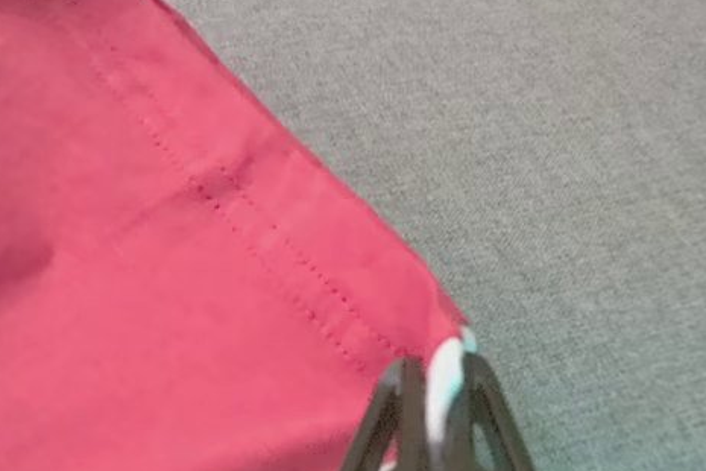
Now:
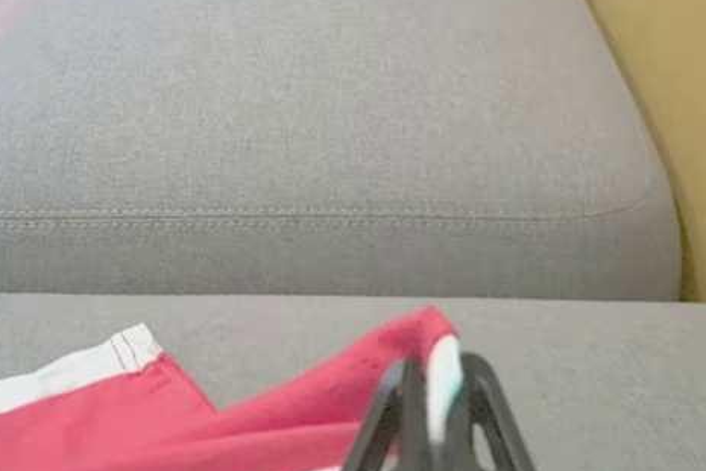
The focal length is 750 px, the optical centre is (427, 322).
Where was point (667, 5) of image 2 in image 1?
out of view
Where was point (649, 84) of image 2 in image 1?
out of view
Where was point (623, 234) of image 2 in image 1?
out of view
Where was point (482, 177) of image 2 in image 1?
out of view
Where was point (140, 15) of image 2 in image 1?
out of view
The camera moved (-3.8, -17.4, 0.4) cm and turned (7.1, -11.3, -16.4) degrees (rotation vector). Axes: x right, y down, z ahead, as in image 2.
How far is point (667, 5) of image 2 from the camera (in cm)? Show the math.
In image 1: out of view, so can't triangulate
Estimated depth: about 60.4 cm
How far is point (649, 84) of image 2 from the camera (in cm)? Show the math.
In image 1: out of view, so can't triangulate
Estimated depth: about 63.2 cm
